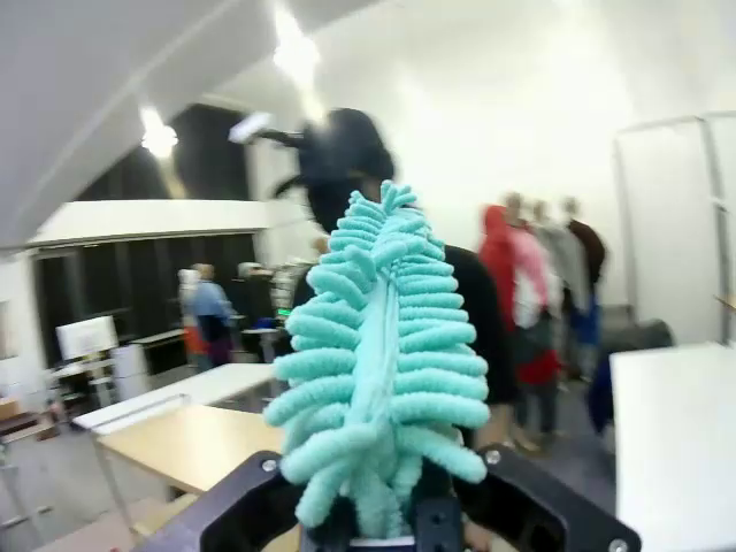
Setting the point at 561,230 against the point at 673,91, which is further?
the point at 673,91

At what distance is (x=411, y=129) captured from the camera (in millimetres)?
5099

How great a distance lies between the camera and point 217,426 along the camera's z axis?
57.2 cm

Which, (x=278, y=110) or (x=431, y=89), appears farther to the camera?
(x=278, y=110)

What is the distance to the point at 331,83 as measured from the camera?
545.9cm

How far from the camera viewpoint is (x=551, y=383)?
2.364 m

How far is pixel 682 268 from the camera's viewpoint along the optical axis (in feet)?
9.820

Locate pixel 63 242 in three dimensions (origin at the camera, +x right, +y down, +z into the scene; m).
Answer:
(-4.784, -0.720, 5.235)

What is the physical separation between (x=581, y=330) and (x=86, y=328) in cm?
566.0

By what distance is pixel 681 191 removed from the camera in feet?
9.469

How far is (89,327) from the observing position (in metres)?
4.593

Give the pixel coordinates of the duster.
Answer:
[380,358]

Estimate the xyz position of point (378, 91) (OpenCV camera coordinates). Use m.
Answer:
(0.136, -2.655, 5.174)

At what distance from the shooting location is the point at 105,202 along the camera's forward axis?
5.689 m

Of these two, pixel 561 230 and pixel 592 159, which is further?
pixel 592 159

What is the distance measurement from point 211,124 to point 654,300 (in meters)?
7.244

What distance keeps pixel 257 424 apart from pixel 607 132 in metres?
4.986

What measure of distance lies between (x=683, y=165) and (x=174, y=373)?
7.435 metres
